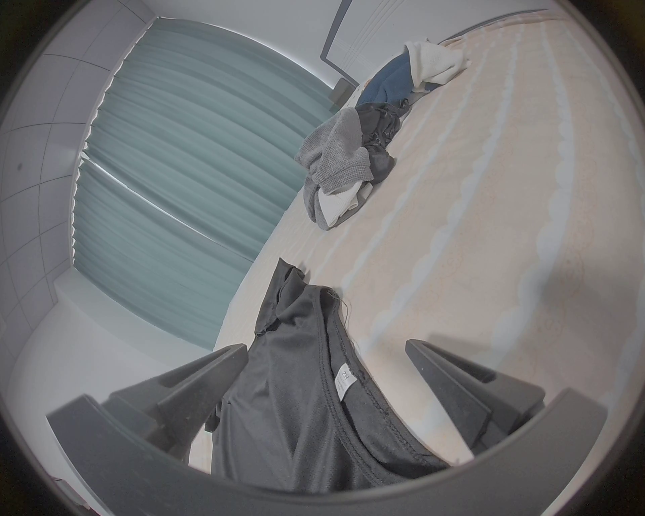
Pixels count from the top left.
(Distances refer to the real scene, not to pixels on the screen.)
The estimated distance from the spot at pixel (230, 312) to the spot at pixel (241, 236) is 29 inches.
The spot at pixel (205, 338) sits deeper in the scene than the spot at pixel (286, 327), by 65 inches.
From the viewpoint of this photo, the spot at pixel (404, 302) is 5 inches away.
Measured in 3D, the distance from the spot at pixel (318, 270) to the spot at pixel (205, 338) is 98 inches.
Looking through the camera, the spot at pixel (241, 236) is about 59 inches away.
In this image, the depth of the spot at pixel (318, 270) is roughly 11 inches.
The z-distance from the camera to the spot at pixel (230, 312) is 40 inches.
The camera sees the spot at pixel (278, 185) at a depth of 54 inches.
